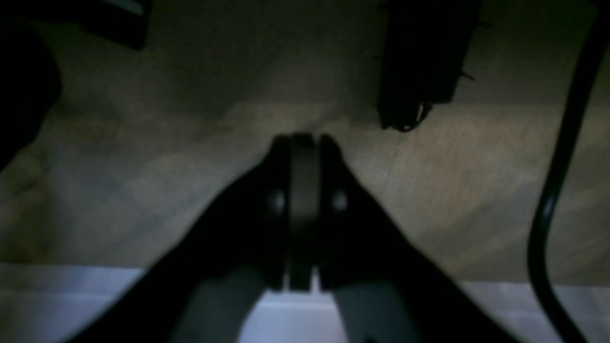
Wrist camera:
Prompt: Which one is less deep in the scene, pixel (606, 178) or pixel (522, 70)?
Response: pixel (522, 70)

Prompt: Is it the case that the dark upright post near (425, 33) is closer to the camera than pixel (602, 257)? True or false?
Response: true

